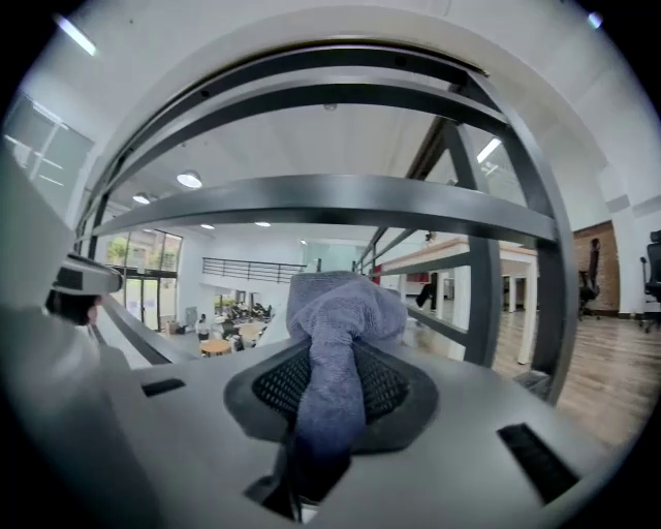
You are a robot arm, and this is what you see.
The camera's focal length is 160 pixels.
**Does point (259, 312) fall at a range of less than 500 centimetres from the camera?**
No.

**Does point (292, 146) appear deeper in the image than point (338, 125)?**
Yes.

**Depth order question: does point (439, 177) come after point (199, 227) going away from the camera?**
No.

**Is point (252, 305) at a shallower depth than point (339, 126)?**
No.

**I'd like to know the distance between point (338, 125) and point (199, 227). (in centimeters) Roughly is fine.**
805 centimetres.

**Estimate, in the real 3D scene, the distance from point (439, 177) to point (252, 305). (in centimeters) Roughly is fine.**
1322 centimetres.

